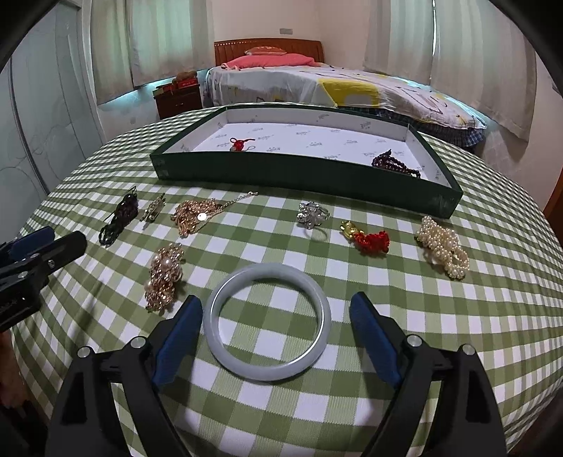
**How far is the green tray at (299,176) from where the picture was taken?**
Roughly 18.3 cm.

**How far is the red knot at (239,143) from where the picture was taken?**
Roughly 24.6 cm.

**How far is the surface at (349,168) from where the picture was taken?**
Roughly 16.4 cm.

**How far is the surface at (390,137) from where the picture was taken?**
Roughly 29.7 cm.

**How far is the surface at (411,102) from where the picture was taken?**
Roughly 56.6 cm.

